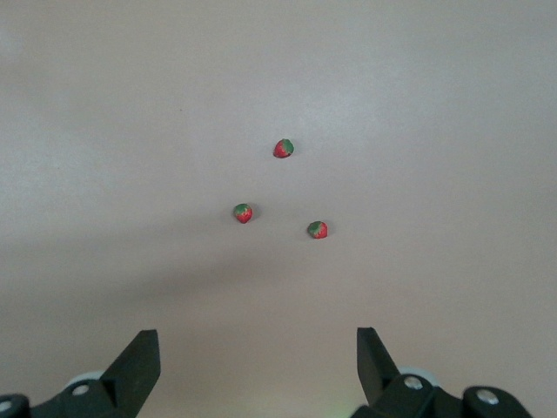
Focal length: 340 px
1. From the camera, how far is the spot at (232, 242)? Tell me briefly.
Maybe 0.635 m.
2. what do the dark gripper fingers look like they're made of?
Black plastic, by the look of it
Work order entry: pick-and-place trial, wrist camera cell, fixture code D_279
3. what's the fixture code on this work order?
The fixture code is D_279.
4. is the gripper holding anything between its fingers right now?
No, there's nothing between the gripper fingers.
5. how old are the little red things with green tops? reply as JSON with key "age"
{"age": "can't tell from the photo"}
